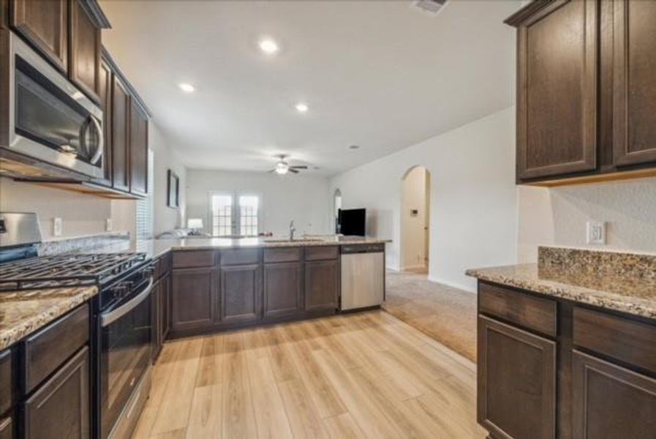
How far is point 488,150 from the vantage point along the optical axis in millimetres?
4164

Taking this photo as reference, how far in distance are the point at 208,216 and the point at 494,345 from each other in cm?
868

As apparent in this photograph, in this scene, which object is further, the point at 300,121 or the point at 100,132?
the point at 300,121

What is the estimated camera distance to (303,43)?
2.38 metres

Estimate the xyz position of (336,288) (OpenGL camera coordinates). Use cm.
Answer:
(10, -83, -342)

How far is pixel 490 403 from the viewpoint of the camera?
1.50 m

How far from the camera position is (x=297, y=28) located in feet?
7.22

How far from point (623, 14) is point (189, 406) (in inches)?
123

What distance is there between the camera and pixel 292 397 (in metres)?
1.93

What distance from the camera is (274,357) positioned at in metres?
2.47

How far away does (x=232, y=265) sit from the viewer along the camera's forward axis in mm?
2984

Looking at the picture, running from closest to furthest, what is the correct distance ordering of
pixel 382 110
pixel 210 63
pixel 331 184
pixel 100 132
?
pixel 100 132, pixel 210 63, pixel 382 110, pixel 331 184

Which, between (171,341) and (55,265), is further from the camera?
(171,341)

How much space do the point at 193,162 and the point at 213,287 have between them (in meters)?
5.65

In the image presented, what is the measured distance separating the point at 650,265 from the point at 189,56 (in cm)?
349

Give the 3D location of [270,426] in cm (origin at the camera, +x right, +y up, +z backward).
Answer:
(-34, -122, -167)

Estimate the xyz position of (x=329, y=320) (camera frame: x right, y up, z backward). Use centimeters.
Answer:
(2, -119, -332)

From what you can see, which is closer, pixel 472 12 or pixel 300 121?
pixel 472 12

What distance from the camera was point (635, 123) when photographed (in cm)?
122

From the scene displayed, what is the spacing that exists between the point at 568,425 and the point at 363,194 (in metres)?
6.88

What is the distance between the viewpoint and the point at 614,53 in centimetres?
128

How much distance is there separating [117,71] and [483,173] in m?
4.49

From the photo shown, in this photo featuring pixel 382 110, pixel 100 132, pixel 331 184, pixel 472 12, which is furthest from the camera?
pixel 331 184
